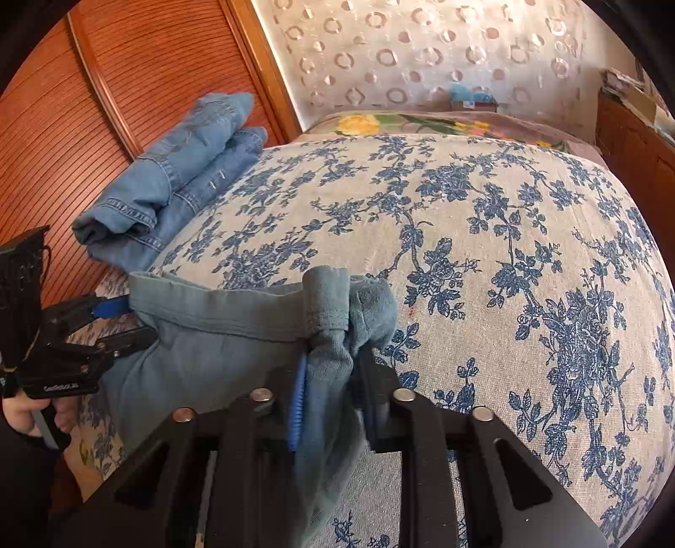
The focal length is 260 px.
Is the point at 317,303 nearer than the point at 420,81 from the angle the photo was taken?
Yes

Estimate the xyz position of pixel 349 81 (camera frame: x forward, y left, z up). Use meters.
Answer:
(1.569, -0.145, 1.522)

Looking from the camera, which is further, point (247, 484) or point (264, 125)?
point (264, 125)

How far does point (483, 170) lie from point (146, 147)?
93.7 cm

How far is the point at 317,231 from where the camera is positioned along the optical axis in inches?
8.06

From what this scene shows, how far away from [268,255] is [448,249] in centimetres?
13.5

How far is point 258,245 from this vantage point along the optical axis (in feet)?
0.707

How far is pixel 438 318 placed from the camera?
0.130 meters

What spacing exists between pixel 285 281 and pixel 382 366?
0.342 feet

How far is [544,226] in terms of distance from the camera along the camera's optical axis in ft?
0.465

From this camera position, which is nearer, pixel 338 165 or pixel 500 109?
pixel 338 165

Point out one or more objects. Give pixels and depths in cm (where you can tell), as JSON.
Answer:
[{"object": "wooden headboard", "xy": [85, 118]}, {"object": "floral bedspread", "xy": [485, 236], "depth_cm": 15.3}]

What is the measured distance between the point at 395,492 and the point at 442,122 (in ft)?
4.016

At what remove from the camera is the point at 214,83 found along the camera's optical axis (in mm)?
764

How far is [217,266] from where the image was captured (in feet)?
0.708

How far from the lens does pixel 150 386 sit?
0.135m

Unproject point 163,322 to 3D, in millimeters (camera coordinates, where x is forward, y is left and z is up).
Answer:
(160, 122, -32)

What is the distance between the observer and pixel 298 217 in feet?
0.737
